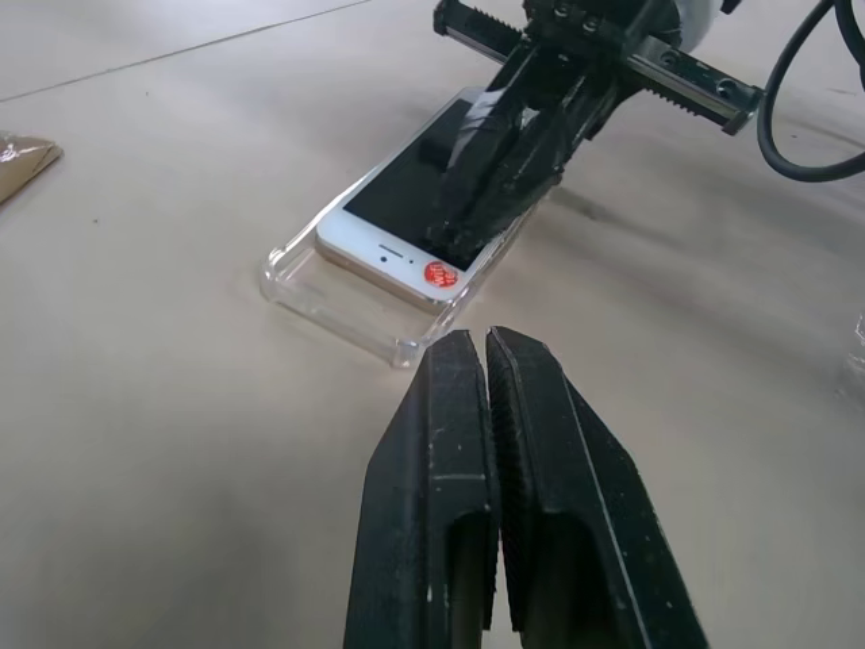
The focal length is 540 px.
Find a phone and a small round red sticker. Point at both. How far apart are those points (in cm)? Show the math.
Phone: pixel (371, 233), depth ~ 18.3 cm
Small round red sticker: pixel (439, 276), depth ~ 17.5 cm
Gap across the image ~ 2.8 cm
Depth gap = 18.3 - 17.5 = 0.8 cm
Distance = sqrt(gap across the image**2 + depth gap**2) = sqrt(2.8**2 + 0.8**2) = 2.9 cm
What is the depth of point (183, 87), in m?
0.242
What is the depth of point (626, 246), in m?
0.213
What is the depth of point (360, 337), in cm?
16.3
